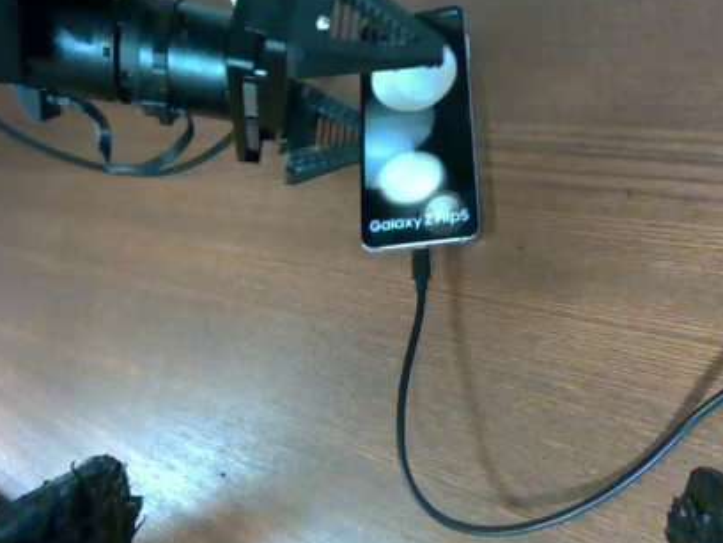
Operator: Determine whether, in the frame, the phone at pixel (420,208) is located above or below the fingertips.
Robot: above
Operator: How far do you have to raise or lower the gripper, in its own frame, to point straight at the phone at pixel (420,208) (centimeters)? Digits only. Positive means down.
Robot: 3
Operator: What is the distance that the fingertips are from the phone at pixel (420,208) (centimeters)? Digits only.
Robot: 26
